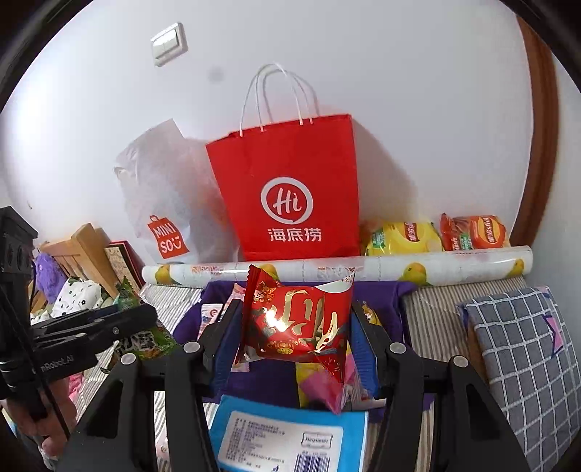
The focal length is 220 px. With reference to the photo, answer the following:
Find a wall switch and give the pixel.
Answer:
(169,44)

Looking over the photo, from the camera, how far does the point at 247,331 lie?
0.11 meters

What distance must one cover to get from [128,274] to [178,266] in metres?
0.50

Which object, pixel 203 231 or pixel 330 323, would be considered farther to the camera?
pixel 203 231

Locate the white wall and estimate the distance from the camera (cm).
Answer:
(399, 91), 29.4 cm

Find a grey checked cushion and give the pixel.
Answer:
[527,349]

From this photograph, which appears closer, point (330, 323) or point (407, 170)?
point (330, 323)

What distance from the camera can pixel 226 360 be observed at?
0.08m

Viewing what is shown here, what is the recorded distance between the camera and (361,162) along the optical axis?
39.6cm

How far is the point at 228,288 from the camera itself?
0.39m

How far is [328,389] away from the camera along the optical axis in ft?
0.62

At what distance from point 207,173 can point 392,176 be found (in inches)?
14.40

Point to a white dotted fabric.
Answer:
(78,296)

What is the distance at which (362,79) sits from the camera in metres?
0.29

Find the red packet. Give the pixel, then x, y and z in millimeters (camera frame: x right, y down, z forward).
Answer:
(298,323), at (1, 36, 102)

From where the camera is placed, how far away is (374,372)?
68 mm

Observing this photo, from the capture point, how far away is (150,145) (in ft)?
0.95

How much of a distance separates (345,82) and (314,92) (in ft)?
0.19

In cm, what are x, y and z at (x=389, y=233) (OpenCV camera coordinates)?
(17.9, -2.6, 40.3)

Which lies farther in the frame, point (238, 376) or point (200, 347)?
point (238, 376)

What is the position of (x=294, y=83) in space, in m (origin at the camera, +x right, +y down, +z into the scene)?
(-0.003, -0.289, 0.318)

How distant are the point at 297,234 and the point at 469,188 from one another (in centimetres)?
39.2
